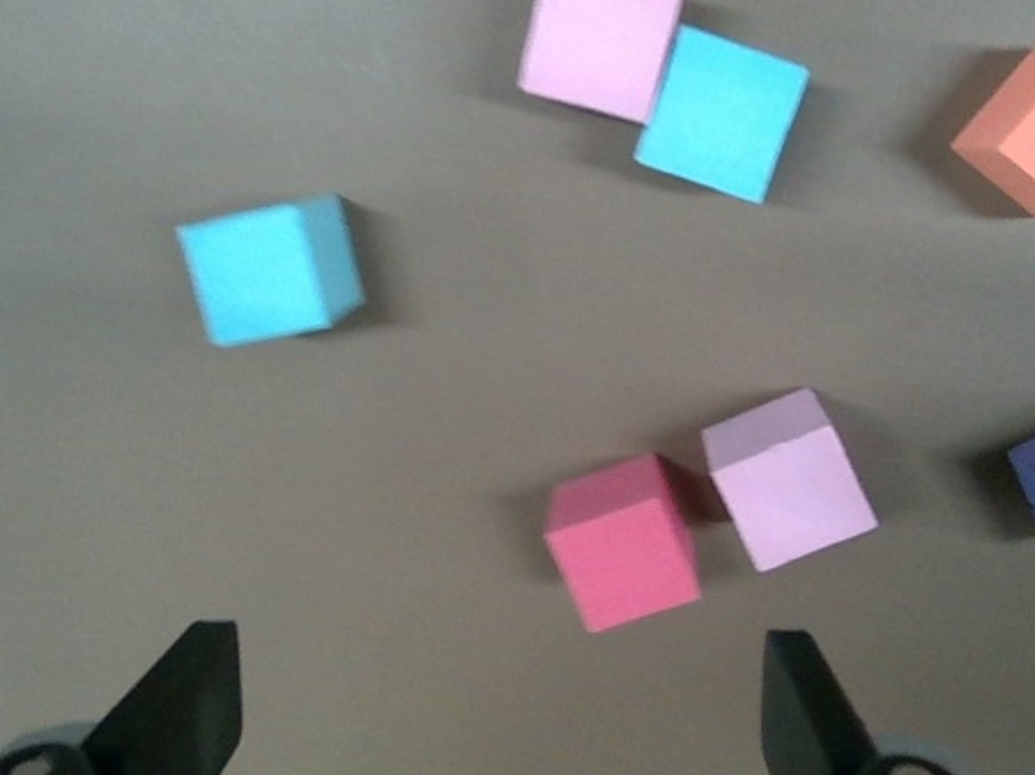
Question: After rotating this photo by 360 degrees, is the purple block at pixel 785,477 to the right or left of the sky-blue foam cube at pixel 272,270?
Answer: right

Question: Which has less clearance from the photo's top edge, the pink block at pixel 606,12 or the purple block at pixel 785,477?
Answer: the pink block

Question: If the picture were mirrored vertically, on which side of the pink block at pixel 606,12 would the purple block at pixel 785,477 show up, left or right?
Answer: right

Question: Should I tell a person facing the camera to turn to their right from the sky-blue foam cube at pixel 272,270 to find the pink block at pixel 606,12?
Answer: no

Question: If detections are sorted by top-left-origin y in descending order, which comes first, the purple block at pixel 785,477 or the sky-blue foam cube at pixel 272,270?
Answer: the purple block

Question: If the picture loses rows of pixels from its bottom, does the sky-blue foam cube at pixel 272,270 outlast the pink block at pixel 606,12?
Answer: no

